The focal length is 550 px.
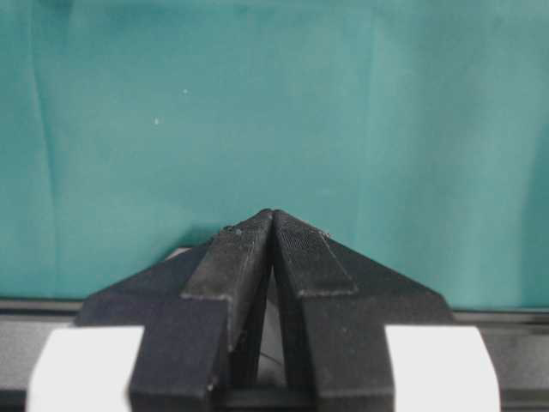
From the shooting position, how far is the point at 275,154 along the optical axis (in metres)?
0.423

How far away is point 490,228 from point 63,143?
345mm

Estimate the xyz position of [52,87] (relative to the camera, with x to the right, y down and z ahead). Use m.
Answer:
(-0.158, -0.086, 0.405)

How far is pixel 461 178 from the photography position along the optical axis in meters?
0.432

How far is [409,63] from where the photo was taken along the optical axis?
407 millimetres

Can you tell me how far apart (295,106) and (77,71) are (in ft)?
0.537

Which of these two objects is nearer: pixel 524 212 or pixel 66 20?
pixel 66 20

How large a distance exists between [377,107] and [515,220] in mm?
150

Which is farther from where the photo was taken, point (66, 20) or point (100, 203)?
point (100, 203)

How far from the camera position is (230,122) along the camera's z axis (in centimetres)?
41.5

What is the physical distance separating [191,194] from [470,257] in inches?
9.23

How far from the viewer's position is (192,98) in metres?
0.410

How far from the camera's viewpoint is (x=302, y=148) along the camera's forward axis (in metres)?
0.422

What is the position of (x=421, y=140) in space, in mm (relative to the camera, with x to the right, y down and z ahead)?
(122, -48, 423)

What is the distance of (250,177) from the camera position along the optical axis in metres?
0.427

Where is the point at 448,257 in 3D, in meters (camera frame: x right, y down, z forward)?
(0.151, 0.045, 0.450)

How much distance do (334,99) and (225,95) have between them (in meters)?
0.083

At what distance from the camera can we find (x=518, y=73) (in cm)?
41.1

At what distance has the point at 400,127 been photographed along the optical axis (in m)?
0.420

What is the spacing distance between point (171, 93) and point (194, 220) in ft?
0.328

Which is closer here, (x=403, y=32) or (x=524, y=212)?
(x=403, y=32)
